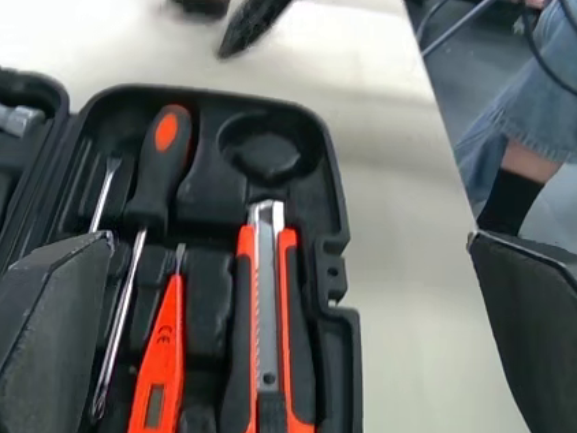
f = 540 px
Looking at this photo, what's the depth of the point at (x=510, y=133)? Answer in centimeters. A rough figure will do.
I'd say 95 centimeters.
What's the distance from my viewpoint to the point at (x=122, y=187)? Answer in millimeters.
The depth is 259 millimeters.
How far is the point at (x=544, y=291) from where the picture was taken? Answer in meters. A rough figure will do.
Roughly 0.08 meters.
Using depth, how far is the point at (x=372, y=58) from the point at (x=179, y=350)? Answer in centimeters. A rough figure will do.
About 28 centimeters.
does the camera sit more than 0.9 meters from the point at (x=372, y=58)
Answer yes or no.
no
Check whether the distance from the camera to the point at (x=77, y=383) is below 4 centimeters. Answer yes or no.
no
